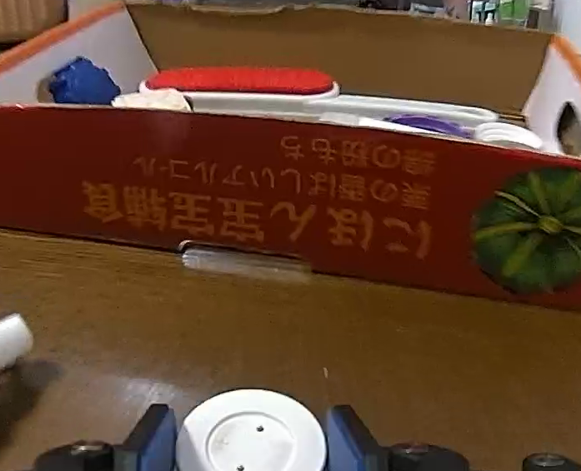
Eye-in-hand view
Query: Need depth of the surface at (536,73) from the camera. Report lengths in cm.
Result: That's 39.9 centimeters.
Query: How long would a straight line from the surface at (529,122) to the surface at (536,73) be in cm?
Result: That's roughly 3.5 centimeters.
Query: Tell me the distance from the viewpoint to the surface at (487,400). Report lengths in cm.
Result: It's 20.2 centimeters away.
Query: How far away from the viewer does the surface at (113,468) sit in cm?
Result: The camera is 9.5 centimeters from the surface at (113,468).
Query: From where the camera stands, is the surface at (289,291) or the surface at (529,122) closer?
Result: That's the surface at (289,291).
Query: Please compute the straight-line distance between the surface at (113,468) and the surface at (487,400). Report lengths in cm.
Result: About 14.7 centimeters.
